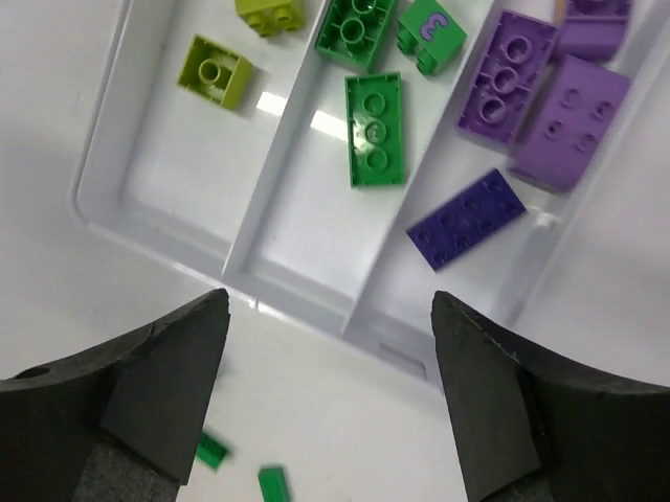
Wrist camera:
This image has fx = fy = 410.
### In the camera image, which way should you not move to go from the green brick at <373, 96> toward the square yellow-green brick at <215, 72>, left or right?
right

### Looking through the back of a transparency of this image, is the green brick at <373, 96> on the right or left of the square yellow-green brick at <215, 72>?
left

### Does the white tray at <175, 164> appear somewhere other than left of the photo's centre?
no

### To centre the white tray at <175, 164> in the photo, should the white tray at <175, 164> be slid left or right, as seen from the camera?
right

